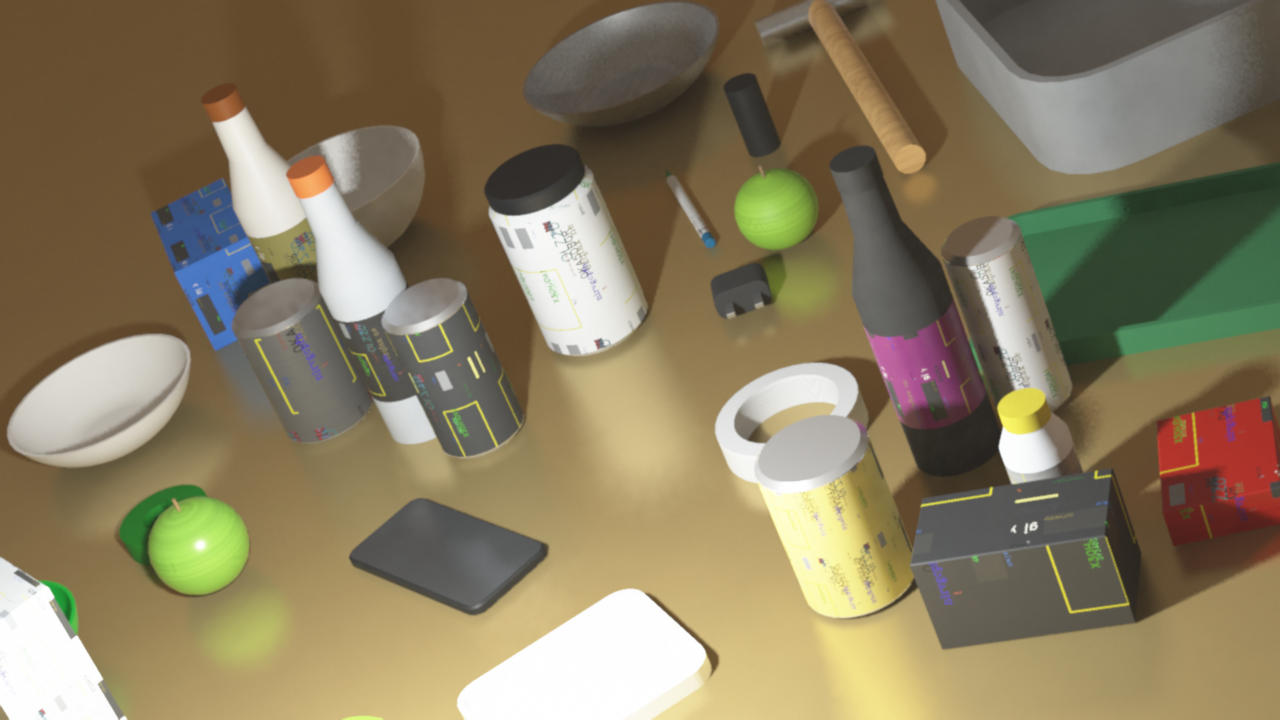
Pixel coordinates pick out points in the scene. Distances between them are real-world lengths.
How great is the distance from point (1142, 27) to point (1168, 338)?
446 millimetres

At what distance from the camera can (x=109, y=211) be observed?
266.0 cm

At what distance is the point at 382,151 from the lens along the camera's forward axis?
8.036 feet

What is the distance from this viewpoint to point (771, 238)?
213.5 cm

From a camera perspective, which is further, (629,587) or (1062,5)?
(1062,5)

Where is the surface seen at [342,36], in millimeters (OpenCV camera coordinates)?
(-295, -321, 2807)

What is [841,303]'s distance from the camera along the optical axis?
2.070m

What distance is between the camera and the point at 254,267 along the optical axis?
2333 millimetres

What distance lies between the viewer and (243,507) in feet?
6.997

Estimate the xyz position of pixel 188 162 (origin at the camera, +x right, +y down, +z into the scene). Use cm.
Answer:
(-42.9, -18.8, 268.8)

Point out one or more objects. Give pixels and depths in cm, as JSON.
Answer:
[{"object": "bottle", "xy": [359, 295], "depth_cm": 204.9}, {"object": "phone", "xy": [448, 556], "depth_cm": 196.5}]

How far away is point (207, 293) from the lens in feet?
7.644

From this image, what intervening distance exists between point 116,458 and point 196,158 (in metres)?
0.517

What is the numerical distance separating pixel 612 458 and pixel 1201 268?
43.1 centimetres

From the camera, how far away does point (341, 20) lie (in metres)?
2.841

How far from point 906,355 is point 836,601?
0.166 m

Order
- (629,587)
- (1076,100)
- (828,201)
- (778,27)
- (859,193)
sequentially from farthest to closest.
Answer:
1. (778,27)
2. (828,201)
3. (1076,100)
4. (629,587)
5. (859,193)

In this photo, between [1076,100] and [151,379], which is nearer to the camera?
[1076,100]
